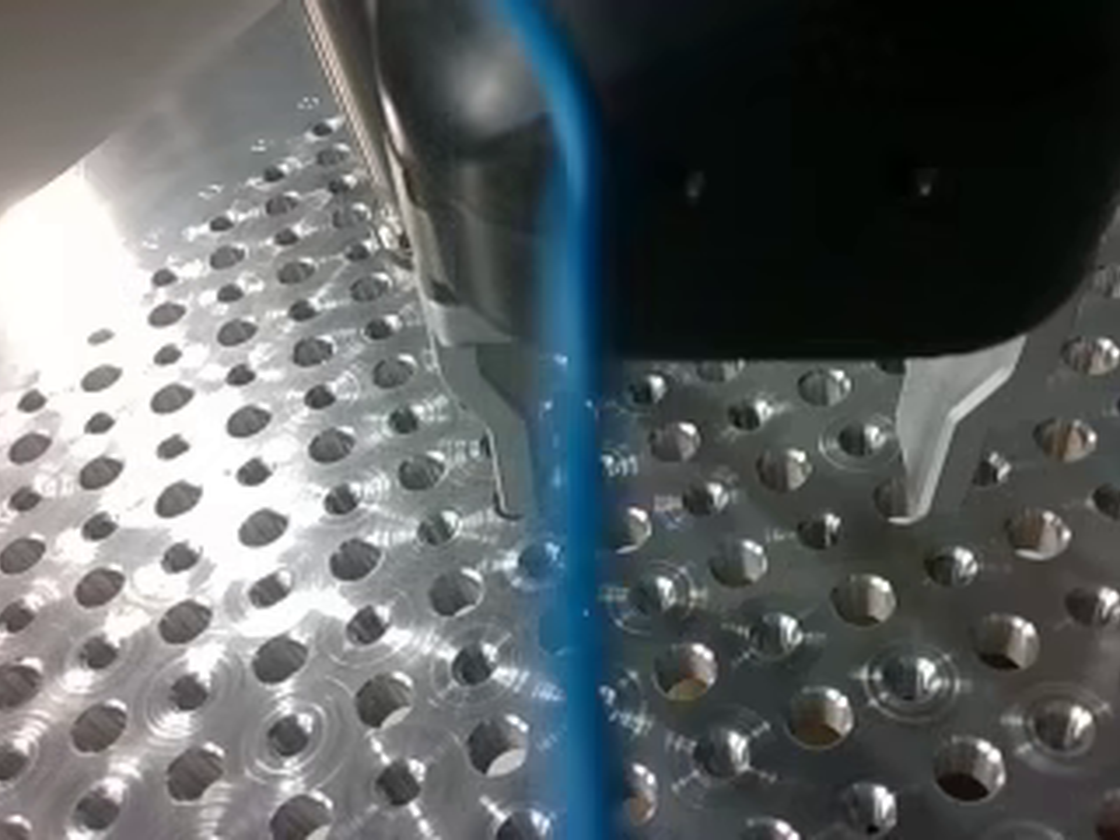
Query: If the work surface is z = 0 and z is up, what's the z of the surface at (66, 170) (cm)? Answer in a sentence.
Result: The surface at (66, 170) is 0.0 cm above the work surface.
